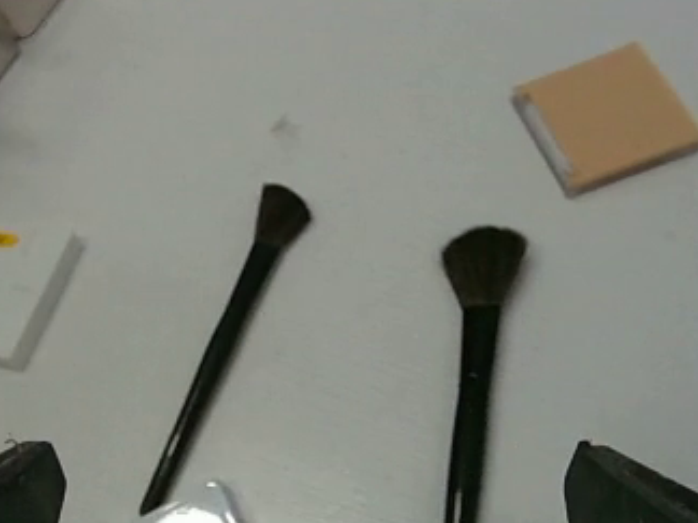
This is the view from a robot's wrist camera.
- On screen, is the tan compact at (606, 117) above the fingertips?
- yes
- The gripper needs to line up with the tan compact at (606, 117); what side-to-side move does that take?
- 141 mm to the right
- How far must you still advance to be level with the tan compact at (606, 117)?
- about 265 mm
